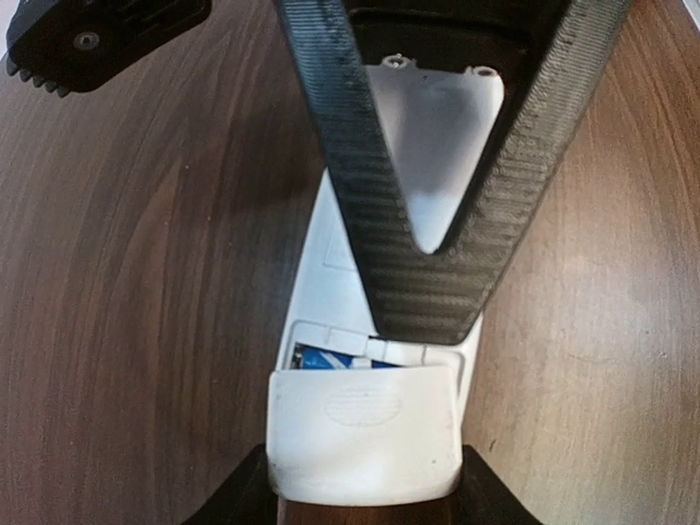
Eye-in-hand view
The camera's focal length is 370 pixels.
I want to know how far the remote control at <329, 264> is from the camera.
Approx. 10.1 centimetres.
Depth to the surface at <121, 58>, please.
Approx. 7.6 centimetres.
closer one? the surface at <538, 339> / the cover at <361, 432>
The cover at <361, 432>.
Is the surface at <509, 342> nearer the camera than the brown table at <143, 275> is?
Yep.
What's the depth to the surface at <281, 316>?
Approx. 12.0 centimetres.
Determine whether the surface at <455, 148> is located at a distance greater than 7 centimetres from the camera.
Yep.
